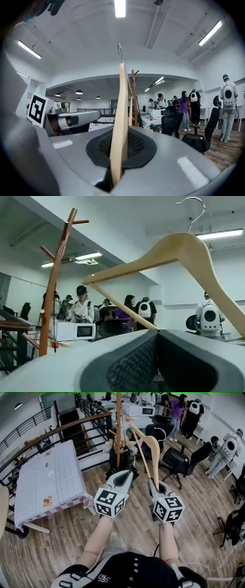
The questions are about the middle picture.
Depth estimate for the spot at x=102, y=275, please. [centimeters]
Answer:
It's 28.8 cm away.
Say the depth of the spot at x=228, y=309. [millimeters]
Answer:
Estimated at 129 mm.
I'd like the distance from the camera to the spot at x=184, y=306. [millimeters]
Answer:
The camera is 3615 mm from the spot at x=184, y=306.
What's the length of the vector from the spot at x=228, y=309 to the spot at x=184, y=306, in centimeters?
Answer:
I get 386.4 cm.
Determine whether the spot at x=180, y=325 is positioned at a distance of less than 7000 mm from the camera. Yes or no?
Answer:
Yes.
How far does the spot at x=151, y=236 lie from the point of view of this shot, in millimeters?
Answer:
About 3267 mm from the camera.
